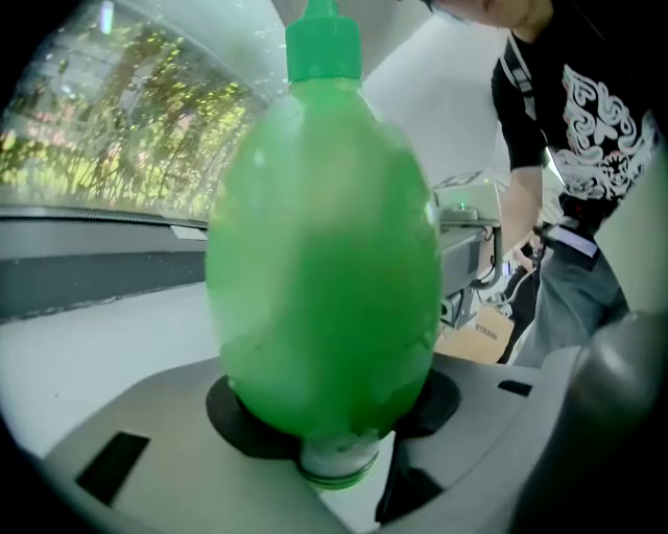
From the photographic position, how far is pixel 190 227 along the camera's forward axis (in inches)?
6.97

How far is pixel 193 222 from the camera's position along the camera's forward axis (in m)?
0.193

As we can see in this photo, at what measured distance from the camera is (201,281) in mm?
169
